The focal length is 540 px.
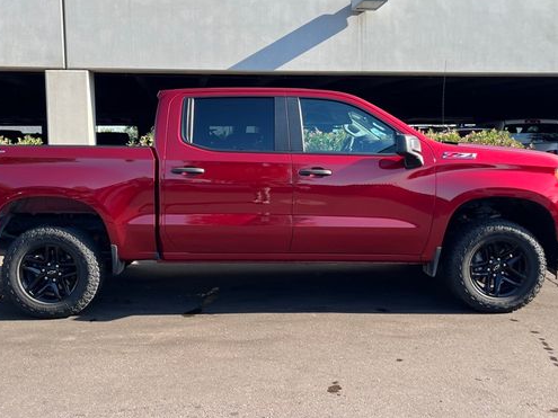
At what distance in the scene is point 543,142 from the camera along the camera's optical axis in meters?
13.5

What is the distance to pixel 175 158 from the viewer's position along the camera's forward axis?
183 inches

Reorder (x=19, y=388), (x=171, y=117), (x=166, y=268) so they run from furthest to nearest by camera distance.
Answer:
1. (x=166, y=268)
2. (x=171, y=117)
3. (x=19, y=388)

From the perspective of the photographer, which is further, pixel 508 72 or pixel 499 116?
pixel 499 116

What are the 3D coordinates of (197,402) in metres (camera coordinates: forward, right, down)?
(3.38, -0.50, 1.20)

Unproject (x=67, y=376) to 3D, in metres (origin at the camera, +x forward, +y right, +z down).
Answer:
(3.71, -1.45, 1.15)

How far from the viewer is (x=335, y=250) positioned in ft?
16.0

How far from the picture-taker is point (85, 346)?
4.24 m

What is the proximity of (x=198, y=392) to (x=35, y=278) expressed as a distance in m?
2.14

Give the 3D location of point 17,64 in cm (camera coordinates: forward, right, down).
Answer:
(905, -449, -248)

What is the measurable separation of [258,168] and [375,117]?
1.15 m

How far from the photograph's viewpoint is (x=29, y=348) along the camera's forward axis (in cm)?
418

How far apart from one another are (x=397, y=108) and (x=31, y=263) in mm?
20563

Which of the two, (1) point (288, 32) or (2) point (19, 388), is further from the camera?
(1) point (288, 32)

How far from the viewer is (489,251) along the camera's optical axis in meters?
5.03

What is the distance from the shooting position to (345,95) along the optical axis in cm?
491

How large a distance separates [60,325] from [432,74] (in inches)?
326

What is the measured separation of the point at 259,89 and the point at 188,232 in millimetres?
1454

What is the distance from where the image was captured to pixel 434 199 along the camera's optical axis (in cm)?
479

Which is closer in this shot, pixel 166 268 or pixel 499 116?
pixel 166 268

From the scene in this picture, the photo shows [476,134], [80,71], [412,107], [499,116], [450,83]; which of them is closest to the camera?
[80,71]

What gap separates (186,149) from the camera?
469cm

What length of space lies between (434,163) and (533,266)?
1.28 meters
